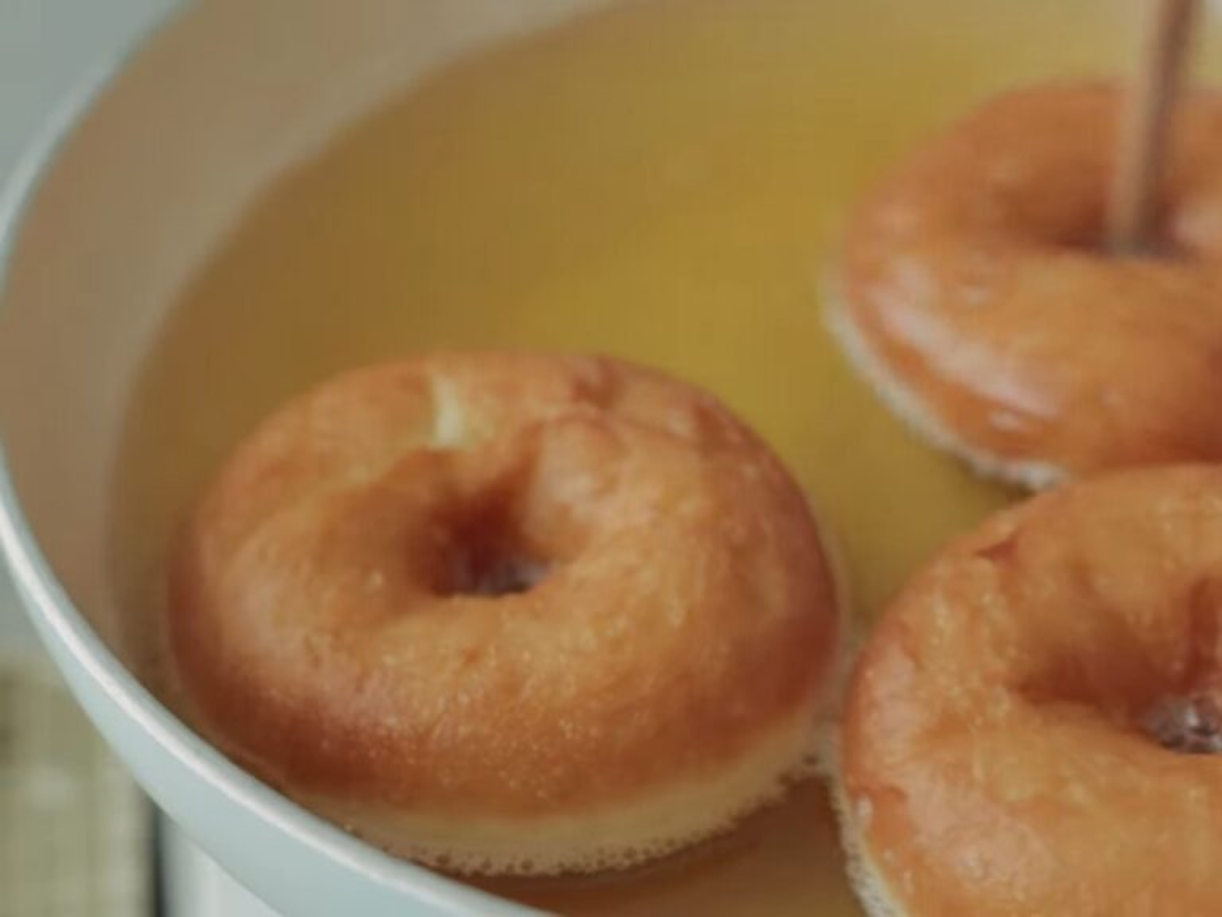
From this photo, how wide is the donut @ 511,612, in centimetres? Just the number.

8.9

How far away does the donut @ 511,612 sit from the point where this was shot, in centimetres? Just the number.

37.9

